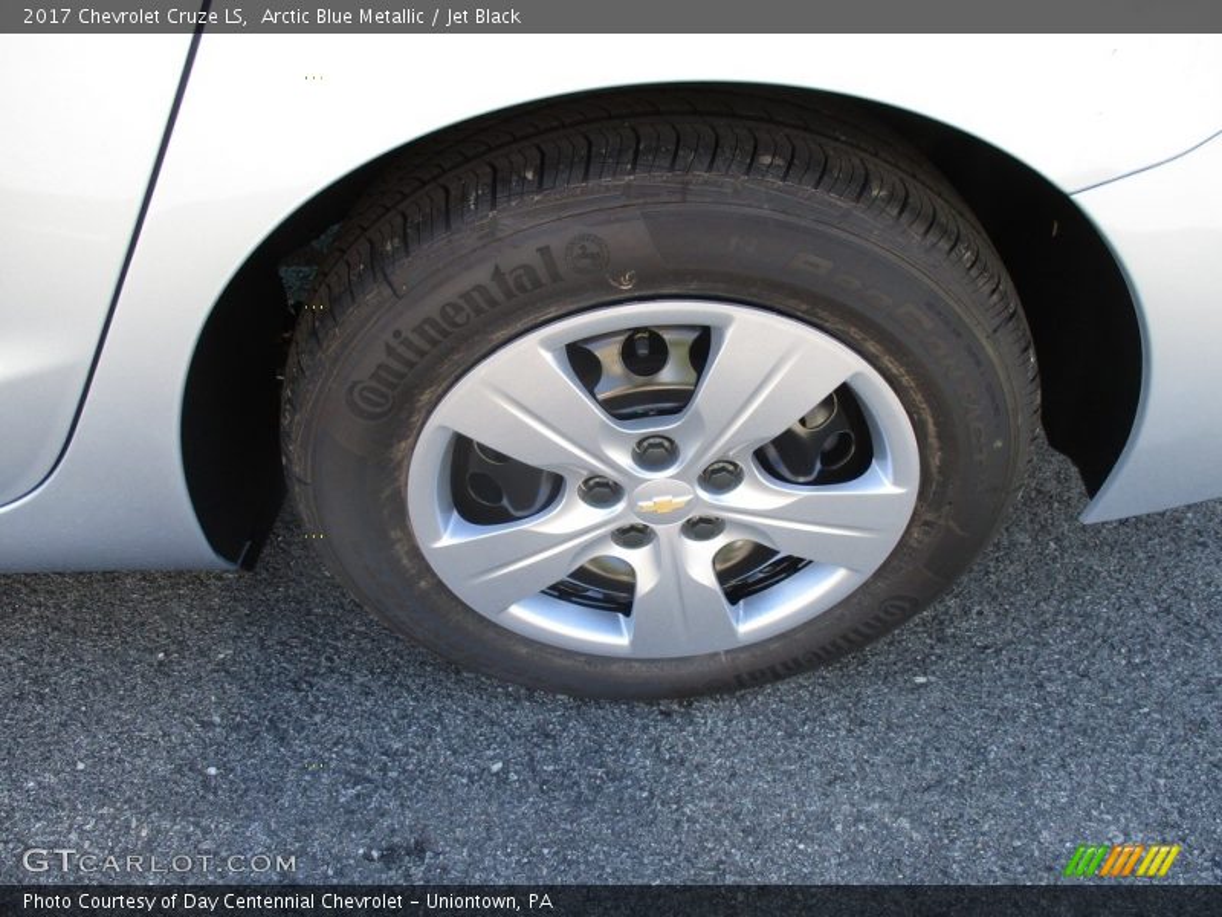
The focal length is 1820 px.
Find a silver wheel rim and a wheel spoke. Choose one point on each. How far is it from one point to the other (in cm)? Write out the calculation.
Silver wheel rim: at (665, 499), depth ≈ 148.9 cm
Wheel spoke: at (825, 518), depth ≈ 150.7 cm
Gap across the image ≈ 13.4 cm
Depth gap = 150.7 - 148.9 = 1.8 cm
Straight-line distance = sqrt(gap across the image^2 + depth gap^2) = sqrt(13.4^2 + 1.8^2) = 13.5 cm
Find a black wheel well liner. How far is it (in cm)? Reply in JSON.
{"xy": [975, 168], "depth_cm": 149.1}
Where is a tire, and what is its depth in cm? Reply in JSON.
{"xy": [680, 349], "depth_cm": 146.4}
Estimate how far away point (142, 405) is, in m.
1.414
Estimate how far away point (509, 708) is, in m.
1.669
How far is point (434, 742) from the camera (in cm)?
164.1
